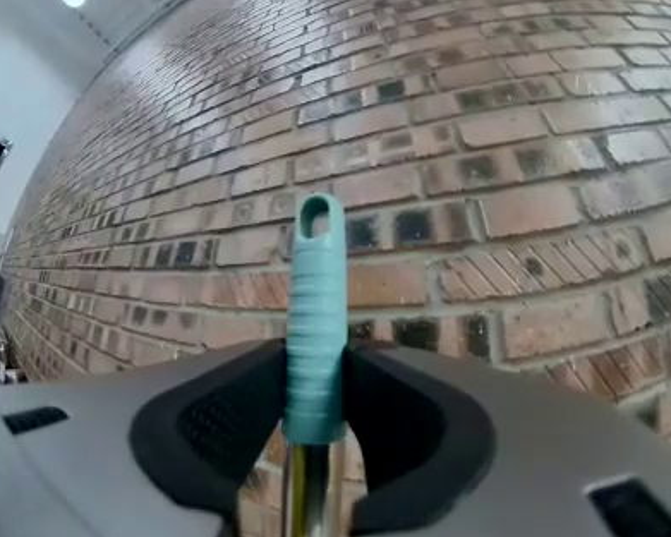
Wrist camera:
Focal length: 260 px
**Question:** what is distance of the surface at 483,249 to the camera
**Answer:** 0.253 m from the camera.

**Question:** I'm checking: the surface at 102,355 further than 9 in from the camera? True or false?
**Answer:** True.

